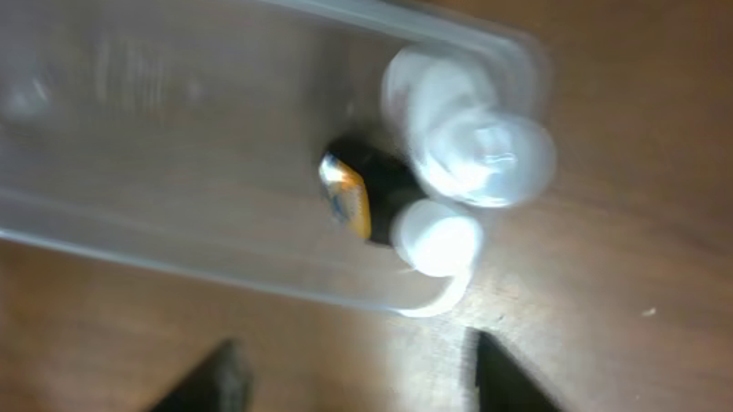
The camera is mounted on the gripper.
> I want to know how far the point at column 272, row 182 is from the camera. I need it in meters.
0.291 m from the camera.
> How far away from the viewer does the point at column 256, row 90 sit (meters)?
I'd say 0.267 m.
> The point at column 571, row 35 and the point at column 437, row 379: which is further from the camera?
That's the point at column 437, row 379.
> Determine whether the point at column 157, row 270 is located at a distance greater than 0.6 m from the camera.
Nope.
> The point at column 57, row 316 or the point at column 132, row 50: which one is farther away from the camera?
That's the point at column 57, row 316.
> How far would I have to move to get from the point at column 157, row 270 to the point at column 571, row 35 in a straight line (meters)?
0.310 m or so.
